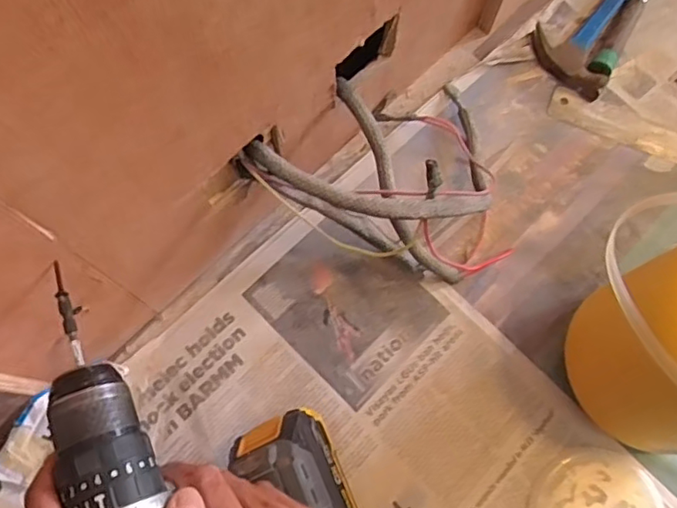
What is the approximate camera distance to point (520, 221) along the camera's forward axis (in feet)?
1.908

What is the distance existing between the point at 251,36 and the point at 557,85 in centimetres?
40.6

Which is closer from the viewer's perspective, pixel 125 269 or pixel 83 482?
pixel 83 482

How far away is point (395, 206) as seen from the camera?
0.431 metres

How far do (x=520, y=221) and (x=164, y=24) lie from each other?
40.9 centimetres

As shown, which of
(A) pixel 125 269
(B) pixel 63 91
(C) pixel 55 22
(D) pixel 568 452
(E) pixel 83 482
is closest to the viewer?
(C) pixel 55 22

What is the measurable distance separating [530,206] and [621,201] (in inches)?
4.19

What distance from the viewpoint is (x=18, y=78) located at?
244 millimetres

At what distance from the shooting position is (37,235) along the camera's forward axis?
330 mm

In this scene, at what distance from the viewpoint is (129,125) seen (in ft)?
1.047

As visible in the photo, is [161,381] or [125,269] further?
[161,381]

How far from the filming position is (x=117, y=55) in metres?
0.276

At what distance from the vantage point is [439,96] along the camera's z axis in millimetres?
611

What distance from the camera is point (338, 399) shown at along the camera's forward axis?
1.719ft

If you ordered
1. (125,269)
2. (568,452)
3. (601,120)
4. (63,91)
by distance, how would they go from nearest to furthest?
(63,91), (125,269), (568,452), (601,120)

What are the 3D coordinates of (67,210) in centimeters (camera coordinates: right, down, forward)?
(-15.4, -2.5, 33.9)

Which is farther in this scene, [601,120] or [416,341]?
[601,120]

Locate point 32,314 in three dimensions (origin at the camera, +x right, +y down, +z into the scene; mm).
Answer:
(-193, 38, 379)

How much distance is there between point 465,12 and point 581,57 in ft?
0.455

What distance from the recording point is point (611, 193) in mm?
605

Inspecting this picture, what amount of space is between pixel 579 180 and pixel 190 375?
43.3cm

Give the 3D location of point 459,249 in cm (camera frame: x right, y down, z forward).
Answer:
(12.1, -0.5, 57.4)

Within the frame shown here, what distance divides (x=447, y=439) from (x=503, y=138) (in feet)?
1.025
